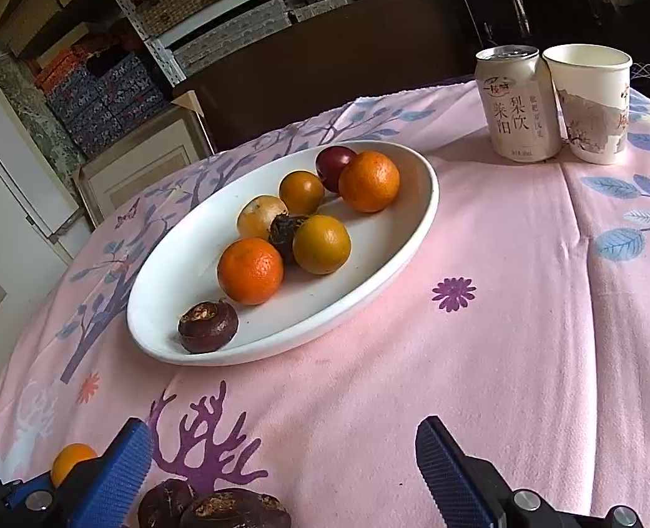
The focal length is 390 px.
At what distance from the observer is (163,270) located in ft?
1.085

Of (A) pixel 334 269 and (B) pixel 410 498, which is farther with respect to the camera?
(A) pixel 334 269

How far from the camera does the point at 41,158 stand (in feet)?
3.962

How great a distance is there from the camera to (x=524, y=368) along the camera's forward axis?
15.9 centimetres

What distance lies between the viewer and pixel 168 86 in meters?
1.185

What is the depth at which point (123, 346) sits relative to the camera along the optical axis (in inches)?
11.86

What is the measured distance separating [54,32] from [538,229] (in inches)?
68.61

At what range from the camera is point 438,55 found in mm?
926

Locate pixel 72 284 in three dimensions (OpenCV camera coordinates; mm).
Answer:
(-362, 19, 470)

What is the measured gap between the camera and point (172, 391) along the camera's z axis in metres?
0.237

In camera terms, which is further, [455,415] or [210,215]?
[210,215]

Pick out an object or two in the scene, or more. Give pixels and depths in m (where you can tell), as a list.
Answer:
- paper cup [592, 100]
- white oval plate [383, 275]: 0.193 m
- drink can [516, 103]: 0.252 m

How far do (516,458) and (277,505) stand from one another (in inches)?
4.06

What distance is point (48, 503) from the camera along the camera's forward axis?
55 millimetres

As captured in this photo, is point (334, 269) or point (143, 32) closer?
point (334, 269)

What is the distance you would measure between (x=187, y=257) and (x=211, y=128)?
3.159 feet

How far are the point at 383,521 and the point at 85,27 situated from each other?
5.699 ft

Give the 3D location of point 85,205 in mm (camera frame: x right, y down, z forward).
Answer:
(-958, -271, 1340)
